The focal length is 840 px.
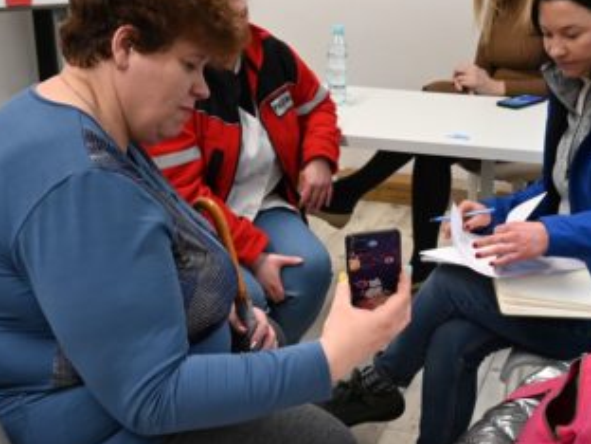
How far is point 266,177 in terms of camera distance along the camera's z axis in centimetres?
220

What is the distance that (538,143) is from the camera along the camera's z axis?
7.28 feet

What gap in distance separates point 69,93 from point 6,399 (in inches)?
15.8

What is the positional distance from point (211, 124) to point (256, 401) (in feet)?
3.48

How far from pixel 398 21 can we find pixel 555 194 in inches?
81.2

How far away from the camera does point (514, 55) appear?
3.01 meters

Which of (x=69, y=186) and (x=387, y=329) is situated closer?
(x=69, y=186)

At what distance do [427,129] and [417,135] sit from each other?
0.07m

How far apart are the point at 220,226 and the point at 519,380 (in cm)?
69

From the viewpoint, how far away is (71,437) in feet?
3.60

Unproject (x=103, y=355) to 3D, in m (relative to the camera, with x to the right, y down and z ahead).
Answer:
(-0.22, 0.15, 0.99)

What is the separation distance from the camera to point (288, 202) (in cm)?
228

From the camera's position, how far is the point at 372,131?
2.36 m

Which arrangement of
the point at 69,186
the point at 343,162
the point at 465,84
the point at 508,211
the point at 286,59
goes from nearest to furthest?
1. the point at 69,186
2. the point at 508,211
3. the point at 286,59
4. the point at 465,84
5. the point at 343,162

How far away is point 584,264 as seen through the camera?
5.31 feet

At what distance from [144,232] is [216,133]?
1.05 meters

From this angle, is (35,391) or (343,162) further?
(343,162)

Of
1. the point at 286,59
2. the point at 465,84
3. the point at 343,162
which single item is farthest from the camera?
the point at 343,162

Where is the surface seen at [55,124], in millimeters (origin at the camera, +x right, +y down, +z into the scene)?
(-290, -119, 1033)

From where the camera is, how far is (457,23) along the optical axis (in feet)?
11.8

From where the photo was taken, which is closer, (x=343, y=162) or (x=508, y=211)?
(x=508, y=211)

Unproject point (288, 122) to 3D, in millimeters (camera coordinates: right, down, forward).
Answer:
(-17, -262, 2216)

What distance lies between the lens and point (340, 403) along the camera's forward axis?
2148 mm
